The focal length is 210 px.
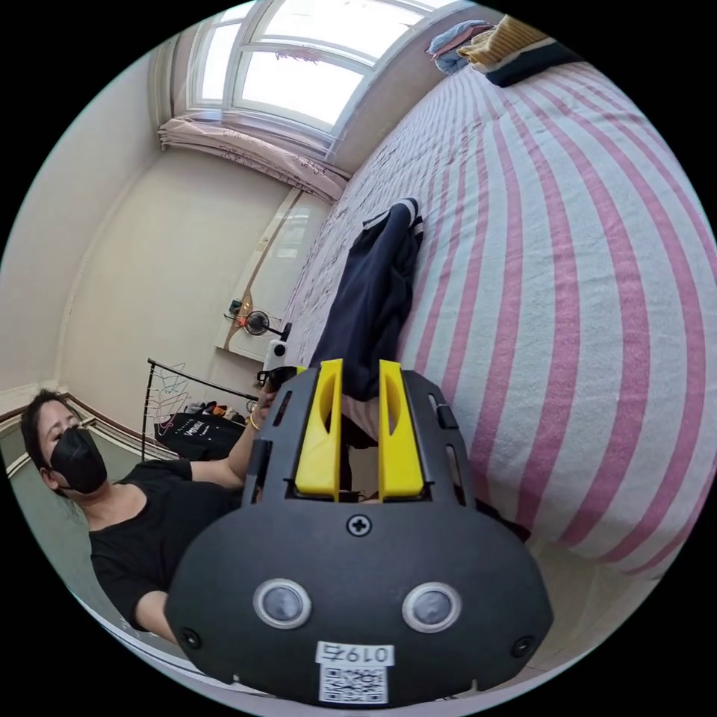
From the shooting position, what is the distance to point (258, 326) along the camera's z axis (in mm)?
1504

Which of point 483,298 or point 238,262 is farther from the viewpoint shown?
point 238,262

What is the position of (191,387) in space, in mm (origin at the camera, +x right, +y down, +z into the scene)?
(-1678, 239, 1670)

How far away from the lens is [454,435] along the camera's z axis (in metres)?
0.075

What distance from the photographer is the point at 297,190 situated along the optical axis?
1.996 metres

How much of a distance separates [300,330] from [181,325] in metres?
1.654

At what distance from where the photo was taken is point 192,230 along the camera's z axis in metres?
1.573

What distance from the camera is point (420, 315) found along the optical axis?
20.4 cm

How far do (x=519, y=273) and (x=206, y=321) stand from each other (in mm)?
2376

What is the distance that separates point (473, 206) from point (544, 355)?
19.1cm

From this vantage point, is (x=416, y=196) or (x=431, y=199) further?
(x=416, y=196)

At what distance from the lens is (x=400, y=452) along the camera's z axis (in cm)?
7.0

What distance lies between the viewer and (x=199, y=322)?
1.732 meters

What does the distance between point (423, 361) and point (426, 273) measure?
111 mm

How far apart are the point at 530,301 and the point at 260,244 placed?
2500 millimetres

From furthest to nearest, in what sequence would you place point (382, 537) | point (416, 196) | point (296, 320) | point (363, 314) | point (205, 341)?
point (205, 341) > point (296, 320) > point (416, 196) > point (363, 314) > point (382, 537)

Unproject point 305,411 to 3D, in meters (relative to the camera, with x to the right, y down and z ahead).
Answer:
(-0.022, 0.020, 0.082)

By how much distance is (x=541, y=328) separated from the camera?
3.49 inches

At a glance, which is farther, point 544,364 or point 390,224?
point 390,224

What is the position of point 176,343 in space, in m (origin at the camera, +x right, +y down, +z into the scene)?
(-1.877, -0.203, 1.638)

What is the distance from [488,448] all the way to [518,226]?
163mm

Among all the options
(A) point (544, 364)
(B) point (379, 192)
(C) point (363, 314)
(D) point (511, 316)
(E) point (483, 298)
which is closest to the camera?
(A) point (544, 364)

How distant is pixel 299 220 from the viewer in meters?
2.041
